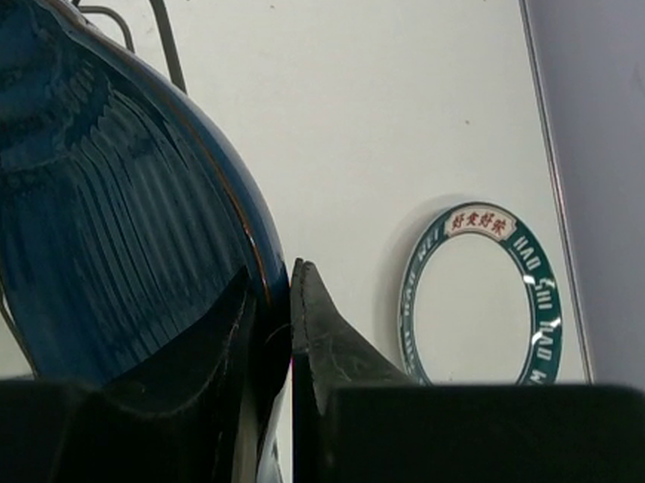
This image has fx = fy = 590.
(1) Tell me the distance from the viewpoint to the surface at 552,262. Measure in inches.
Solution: 22.9
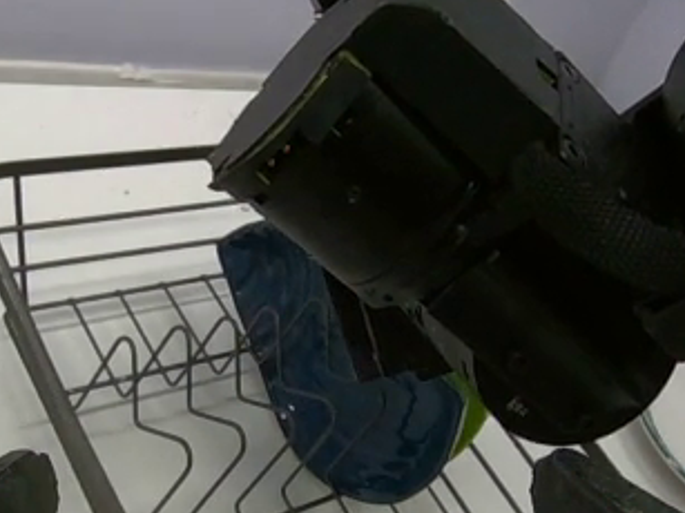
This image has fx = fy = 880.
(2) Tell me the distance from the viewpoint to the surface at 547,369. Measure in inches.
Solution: 8.1
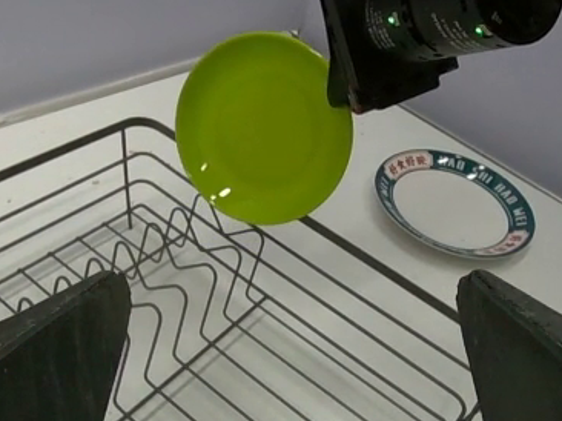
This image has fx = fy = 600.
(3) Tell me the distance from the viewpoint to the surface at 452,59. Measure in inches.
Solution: 13.8
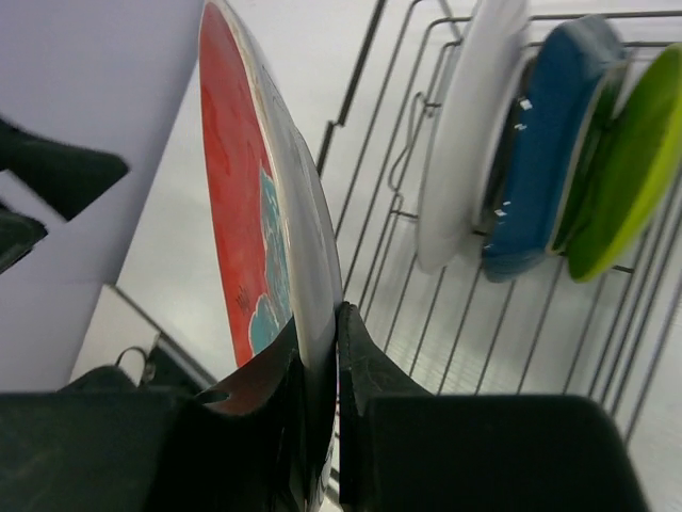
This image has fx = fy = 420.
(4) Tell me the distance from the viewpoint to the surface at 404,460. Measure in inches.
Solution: 1.2
